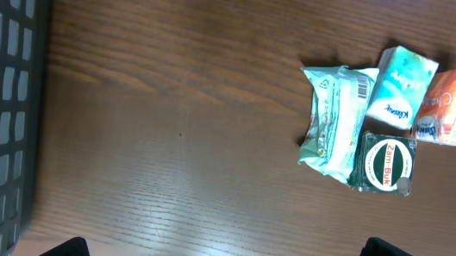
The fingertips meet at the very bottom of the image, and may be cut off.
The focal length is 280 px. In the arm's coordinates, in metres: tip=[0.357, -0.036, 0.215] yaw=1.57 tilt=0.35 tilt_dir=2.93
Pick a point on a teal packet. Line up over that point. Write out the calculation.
Teal packet: at (342, 85)
Going straight down, the gripper lands at: (207, 163)
Gap right in the picture ≈ 0.134 m
Gap up in the picture ≈ 0.083 m
Picture right, in the arm's axes = (cos(yaw), sin(yaw)) = (cos(1.57), sin(1.57)) = (0.001, 1.000)
Picture up, in the arm's axes = (-sin(yaw), cos(yaw)) = (-1.000, 0.001)
Move = gap right × picture right + gap up × picture up = 0.134 × (0.001, 1.000) + 0.083 × (-1.000, 0.001) = (-0.083, 0.134) m
Goal = tip + move = (0.357, -0.036) + (-0.083, 0.134) = (0.274, 0.098) m
Length of the move = √((-0.083)² + 0.134²) = 0.158 m
Already lined up (within 0.02 m)? 0.158 ≥ 0.02, so no
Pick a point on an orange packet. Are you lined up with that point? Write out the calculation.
Orange packet: at (446, 115)
Going straight down, the gripper lands at: (207, 163)
Gap right in the picture ≈ 0.237 m
Gap up in the picture ≈ 0.055 m
Picture right, in the arm's axes = (cos(yaw), sin(yaw)) = (cos(1.57), sin(1.57)) = (0.001, 1.000)
Picture up, in the arm's axes = (-sin(yaw), cos(yaw)) = (-1.000, 0.001)
Move = gap right × picture right + gap up × picture up = 0.237 × (0.001, 1.000) + 0.055 × (-1.000, 0.001) = (-0.055, 0.237) m
Goal = tip + move = (0.357, -0.036) + (-0.055, 0.237) = (0.302, 0.201) m
Length of the move = √((-0.055)² + 0.237²) = 0.243 m
Lined up (within 0.02 m)? 0.243 ≥ 0.02, so no
